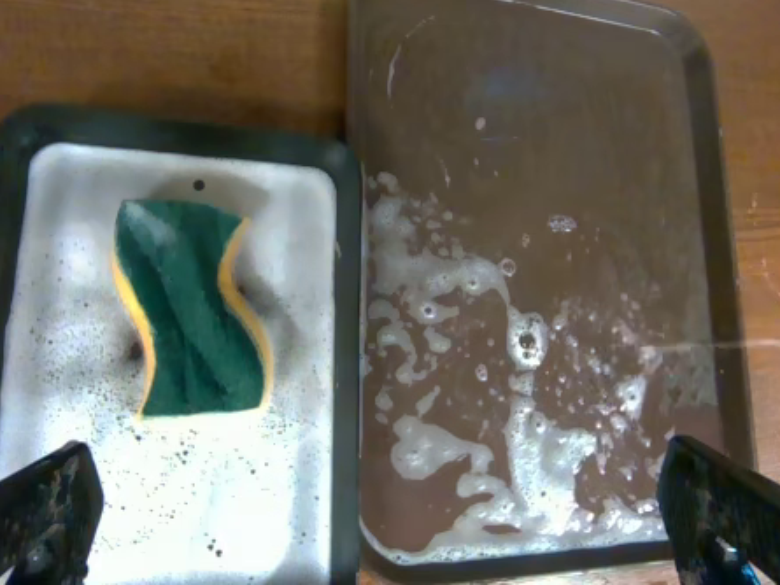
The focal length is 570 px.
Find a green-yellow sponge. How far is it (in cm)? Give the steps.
Position in the image: (209, 354)
Endpoints: (172, 202), (210, 411)
Apparent span = √((210 - 172)² + (411 - 202)²) = 212 px
True span ≈ 11.1 cm
Depth = focal length · true span / apparent span = 570 · 11.1 / 212 = 29.8 cm
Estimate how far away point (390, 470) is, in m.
0.34
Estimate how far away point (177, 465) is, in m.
0.30
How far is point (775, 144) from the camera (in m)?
0.49
